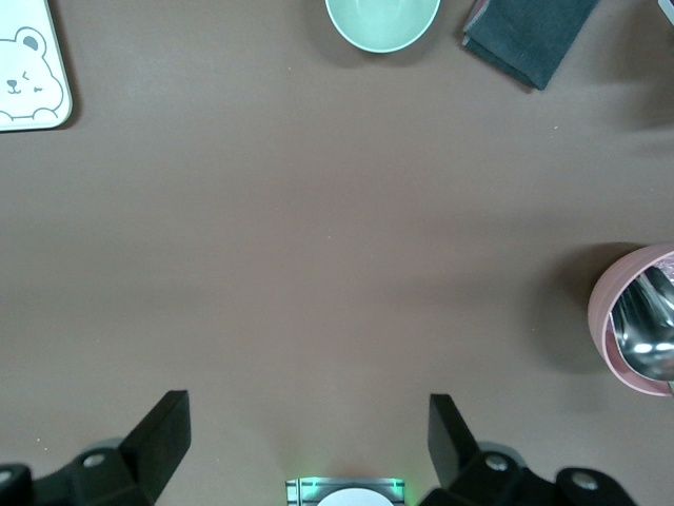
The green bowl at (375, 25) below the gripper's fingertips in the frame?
no
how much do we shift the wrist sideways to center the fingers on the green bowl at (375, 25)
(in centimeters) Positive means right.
5.5
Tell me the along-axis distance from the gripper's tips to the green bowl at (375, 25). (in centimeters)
33.2
